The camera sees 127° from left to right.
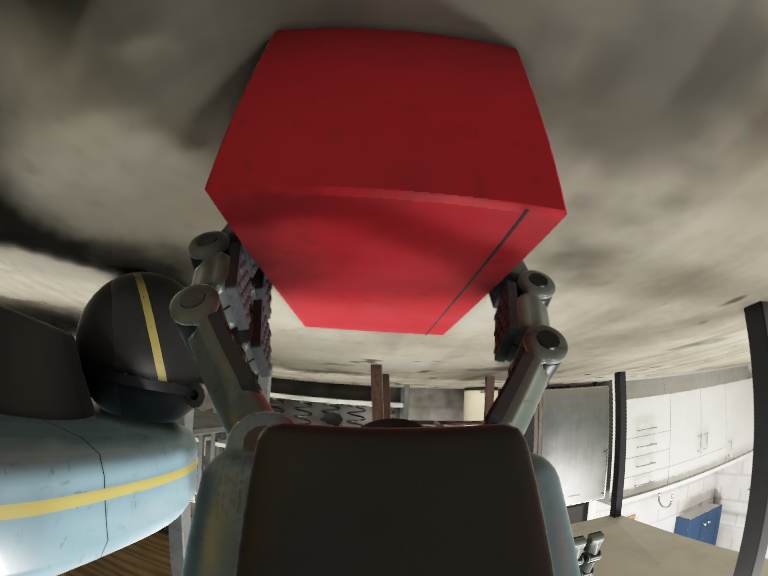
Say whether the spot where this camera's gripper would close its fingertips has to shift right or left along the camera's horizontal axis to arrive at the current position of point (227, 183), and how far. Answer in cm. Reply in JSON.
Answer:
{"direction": "left", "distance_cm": 3.5}

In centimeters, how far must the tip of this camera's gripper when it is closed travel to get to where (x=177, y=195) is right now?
15.8

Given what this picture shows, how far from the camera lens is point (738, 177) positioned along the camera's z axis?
5.04 inches

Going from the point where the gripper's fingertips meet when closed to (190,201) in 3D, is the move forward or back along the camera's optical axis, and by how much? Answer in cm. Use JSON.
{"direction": "forward", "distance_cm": 6.6}

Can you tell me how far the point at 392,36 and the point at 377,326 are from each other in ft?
0.492

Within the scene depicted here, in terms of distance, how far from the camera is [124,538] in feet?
0.481

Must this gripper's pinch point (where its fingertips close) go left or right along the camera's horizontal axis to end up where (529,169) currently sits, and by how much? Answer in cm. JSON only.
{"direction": "right", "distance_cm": 3.9}

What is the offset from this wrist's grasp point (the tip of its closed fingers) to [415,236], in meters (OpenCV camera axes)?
(0.011, 0.002, -0.053)

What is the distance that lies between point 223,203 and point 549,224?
0.082 metres

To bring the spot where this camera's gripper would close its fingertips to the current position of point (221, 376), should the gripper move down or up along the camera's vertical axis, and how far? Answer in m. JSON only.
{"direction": "down", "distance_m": 0.035}

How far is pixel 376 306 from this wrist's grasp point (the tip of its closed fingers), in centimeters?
2.8

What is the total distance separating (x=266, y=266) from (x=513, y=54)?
0.384ft

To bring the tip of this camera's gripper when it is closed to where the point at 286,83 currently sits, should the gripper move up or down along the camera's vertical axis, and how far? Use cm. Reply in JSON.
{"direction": "up", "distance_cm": 4.4}

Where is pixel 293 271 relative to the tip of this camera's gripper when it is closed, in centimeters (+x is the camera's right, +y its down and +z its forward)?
(-3.0, 1.0, -2.3)

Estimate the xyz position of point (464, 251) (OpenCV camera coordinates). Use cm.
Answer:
(2.4, -1.1, 9.9)

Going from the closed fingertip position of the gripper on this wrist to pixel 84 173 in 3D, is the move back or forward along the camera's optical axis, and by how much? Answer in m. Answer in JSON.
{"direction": "forward", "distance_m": 0.022}

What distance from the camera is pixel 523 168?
0.079 m

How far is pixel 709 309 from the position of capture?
15.26 inches

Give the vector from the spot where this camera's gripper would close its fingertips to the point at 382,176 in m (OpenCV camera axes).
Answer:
(0.002, -0.010, -0.069)

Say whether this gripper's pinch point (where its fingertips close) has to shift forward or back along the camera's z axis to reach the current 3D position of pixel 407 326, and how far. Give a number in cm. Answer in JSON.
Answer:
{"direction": "forward", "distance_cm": 5.2}
